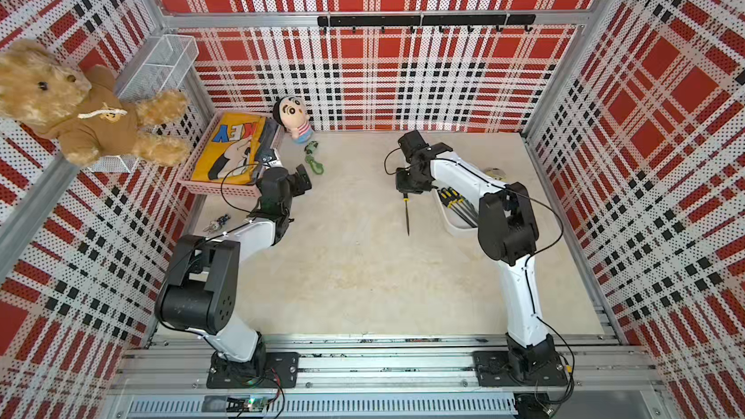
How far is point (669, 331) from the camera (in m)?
0.718
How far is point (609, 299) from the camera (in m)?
0.889
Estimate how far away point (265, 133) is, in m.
1.141
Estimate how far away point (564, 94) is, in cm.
108.6
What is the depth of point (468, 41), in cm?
100.2
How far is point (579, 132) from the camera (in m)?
1.010
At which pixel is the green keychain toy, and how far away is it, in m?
(318, 168), 1.140 m
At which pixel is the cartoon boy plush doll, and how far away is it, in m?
(293, 113), 1.103 m
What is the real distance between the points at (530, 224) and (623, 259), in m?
0.446
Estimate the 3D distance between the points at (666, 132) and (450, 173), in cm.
48.8
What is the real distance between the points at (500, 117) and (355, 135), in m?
0.551
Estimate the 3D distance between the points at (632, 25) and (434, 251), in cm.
76.2
